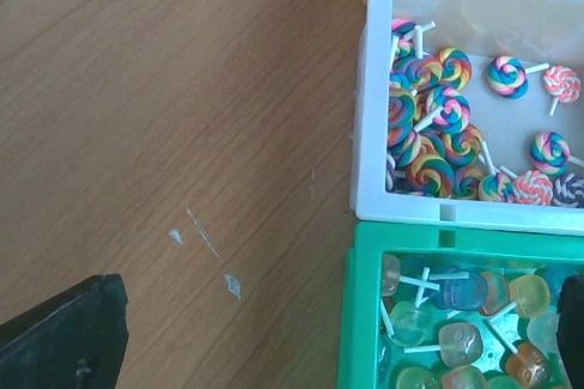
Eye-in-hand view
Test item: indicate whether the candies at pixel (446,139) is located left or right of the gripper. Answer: right
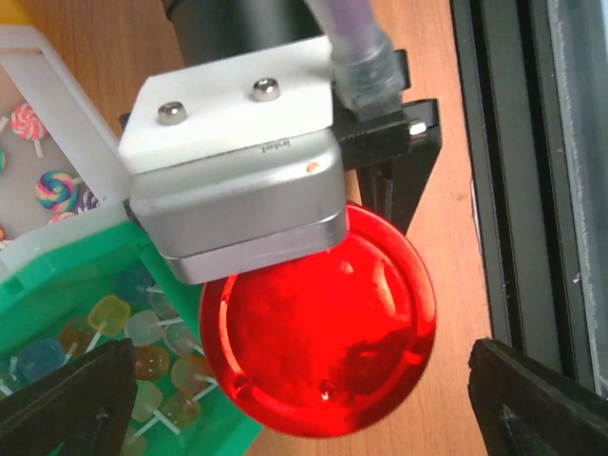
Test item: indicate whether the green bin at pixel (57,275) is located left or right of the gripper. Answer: left
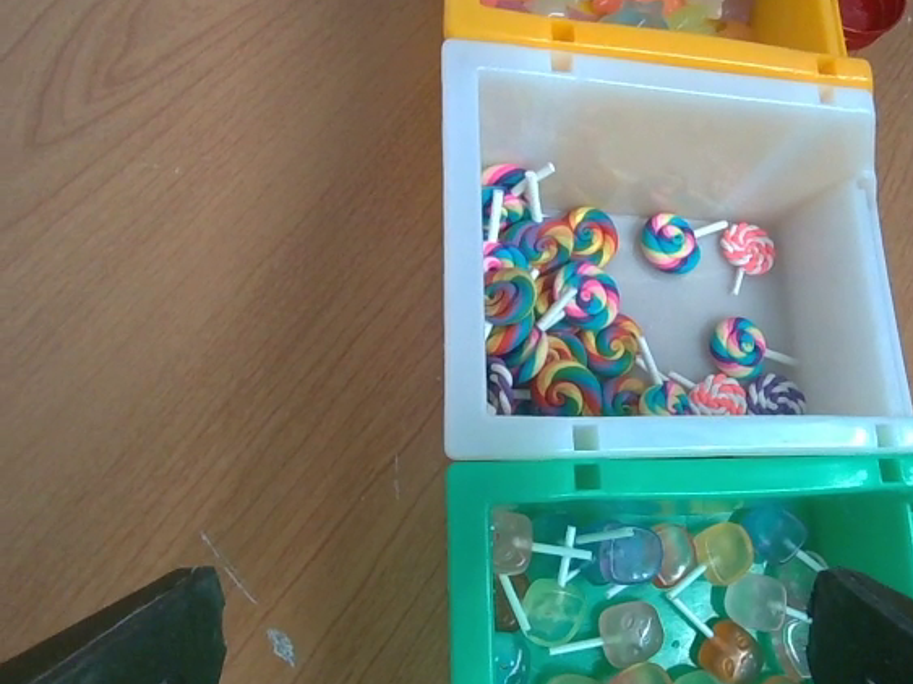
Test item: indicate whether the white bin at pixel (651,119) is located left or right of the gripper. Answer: right
